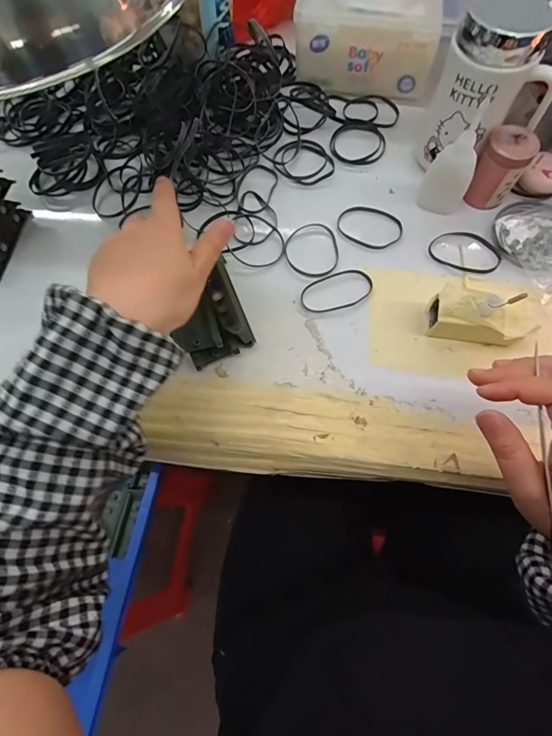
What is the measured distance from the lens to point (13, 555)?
0.662 ft

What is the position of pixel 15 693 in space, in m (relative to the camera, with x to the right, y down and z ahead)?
(-0.128, 0.160, 0.183)

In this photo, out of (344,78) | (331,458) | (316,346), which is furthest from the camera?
(344,78)

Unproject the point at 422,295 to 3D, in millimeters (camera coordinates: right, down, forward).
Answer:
(145, -72, 368)

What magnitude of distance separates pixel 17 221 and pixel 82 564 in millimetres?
369

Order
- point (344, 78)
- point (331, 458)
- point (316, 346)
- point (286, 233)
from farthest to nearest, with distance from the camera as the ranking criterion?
point (344, 78) → point (286, 233) → point (316, 346) → point (331, 458)

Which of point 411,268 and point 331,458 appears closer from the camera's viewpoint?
point 331,458

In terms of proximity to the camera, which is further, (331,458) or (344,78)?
(344,78)

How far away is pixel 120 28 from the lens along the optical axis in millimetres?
273

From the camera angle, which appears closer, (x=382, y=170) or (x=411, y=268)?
(x=411, y=268)

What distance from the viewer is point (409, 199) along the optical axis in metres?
0.411

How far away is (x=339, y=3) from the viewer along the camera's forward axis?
396 millimetres

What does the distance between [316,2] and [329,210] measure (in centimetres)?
22.2

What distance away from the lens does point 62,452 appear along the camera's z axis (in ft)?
0.690

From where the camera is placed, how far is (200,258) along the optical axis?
0.275 meters

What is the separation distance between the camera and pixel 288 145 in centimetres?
43.3

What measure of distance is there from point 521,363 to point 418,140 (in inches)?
12.68

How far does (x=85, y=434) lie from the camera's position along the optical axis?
20.2 cm

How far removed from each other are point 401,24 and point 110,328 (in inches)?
17.37

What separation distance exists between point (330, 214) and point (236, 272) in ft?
0.401

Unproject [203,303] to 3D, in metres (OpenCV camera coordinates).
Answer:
(-0.064, -0.057, 0.330)

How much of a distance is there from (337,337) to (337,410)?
7.1cm

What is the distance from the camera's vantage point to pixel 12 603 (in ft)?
0.672
